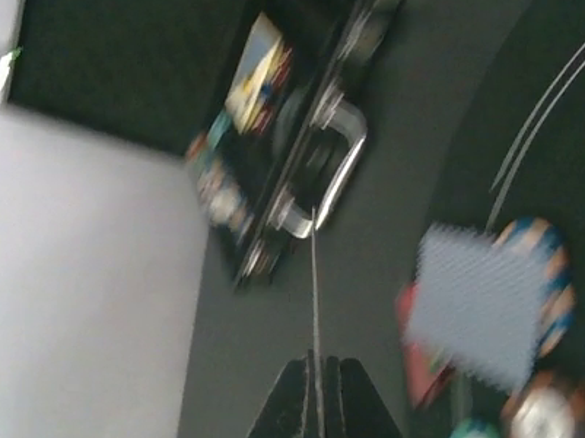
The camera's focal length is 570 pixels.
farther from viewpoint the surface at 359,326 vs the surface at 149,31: The surface at 149,31.
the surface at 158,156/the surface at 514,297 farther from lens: The surface at 158,156.
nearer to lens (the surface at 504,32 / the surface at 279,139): The surface at 504,32.
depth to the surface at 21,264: 66 centimetres.
